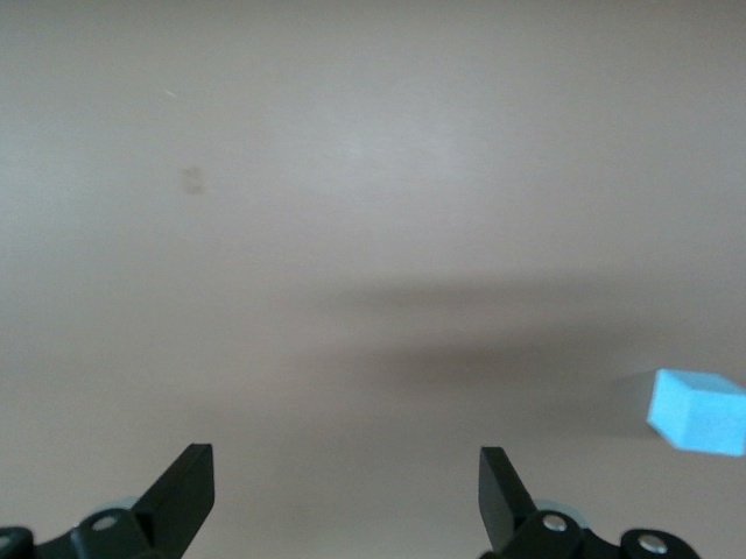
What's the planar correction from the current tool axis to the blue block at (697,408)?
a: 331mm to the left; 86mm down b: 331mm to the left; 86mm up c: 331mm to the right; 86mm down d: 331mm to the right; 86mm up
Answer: c
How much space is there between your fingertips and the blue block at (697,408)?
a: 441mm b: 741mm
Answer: a
